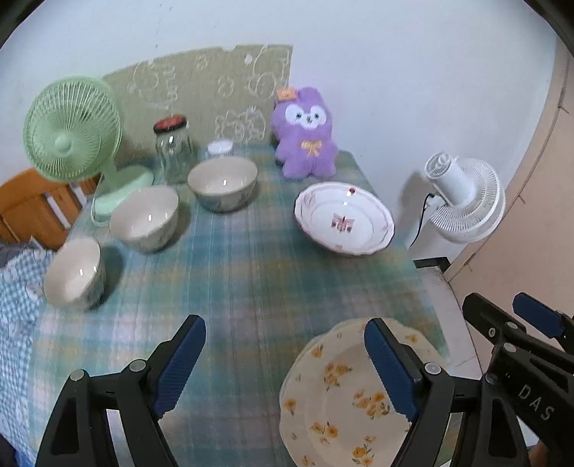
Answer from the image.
is the spot at pixel column 111, row 313 further away than 0.7 meters from cam

no

Depth estimate for the spot at pixel column 317, row 420, please. No need to be exact.

0.18 meters

What depth would a depth sensor at the camera report for the spot at pixel column 244, row 165? No need to be exact.

0.42 meters

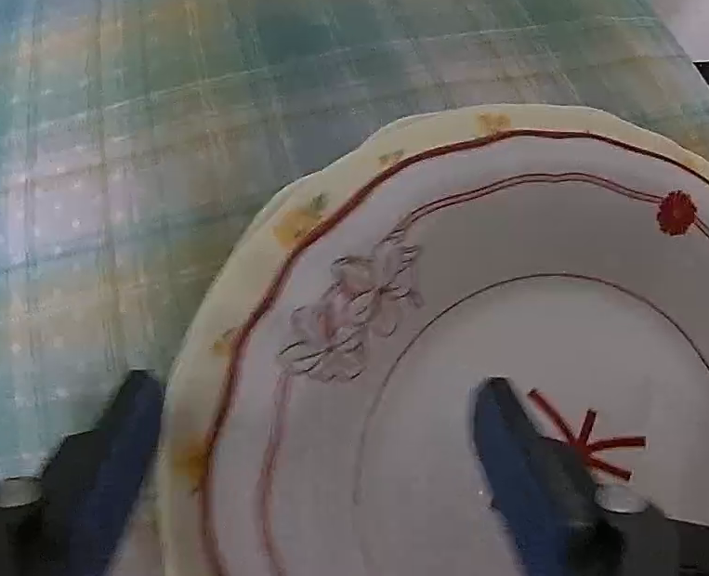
is the spot at pixel column 235, row 191 further away than 0.14 meters from cam

yes

Depth estimate for the spot at pixel column 708, row 58, please. No need to be exact.

1.05 meters

What depth would a depth sensor at the camera report for the spot at pixel column 115, row 486? No need to be exact.

0.08 meters

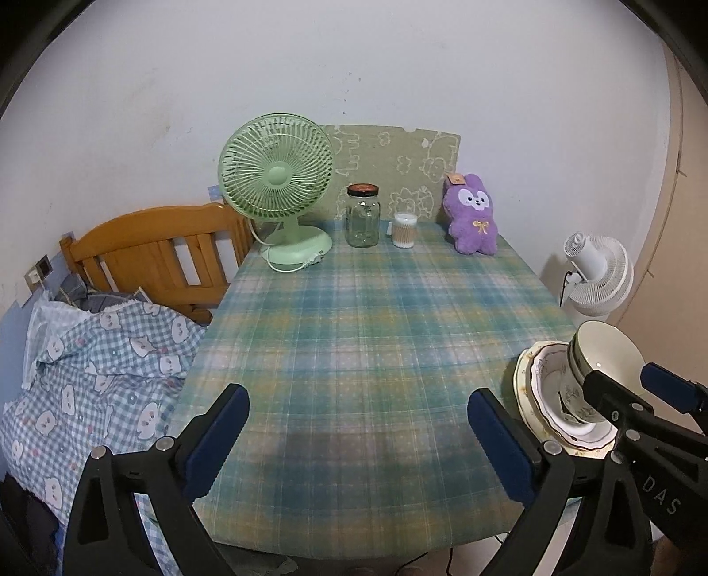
is the spot at pixel column 508, row 261 further away than 0.96 meters from cam

no

Depth estimate for the spot at pixel column 146, row 343, please. No need to be exact.

0.66 meters

What depth would a depth sensor at the camera report for the spot at pixel column 408, row 326? No need to be exact.

0.44 meters

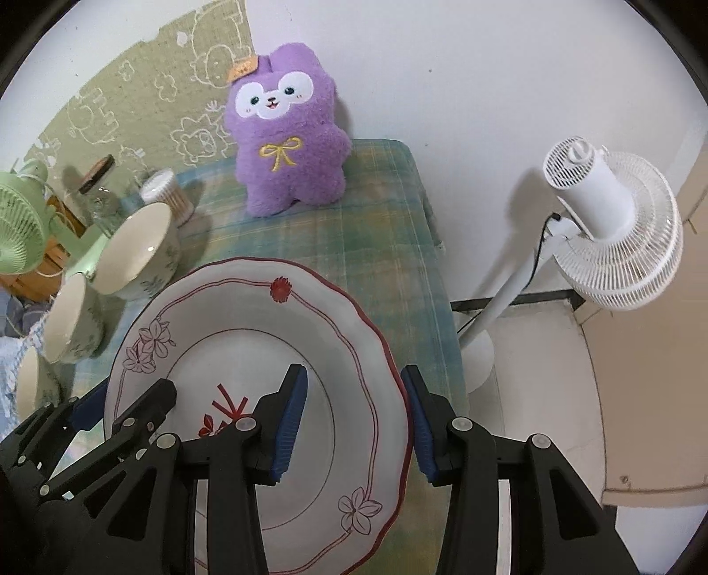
is the spot at pixel column 452, row 420 further away than 0.03 meters from cam

yes

Depth estimate for the spot at pixel column 401, row 522, please. No need to be exact.

0.15 meters

What depth would a depth sensor at the camera report for the spot at pixel column 337, row 459? No need to be exact.

0.11 meters

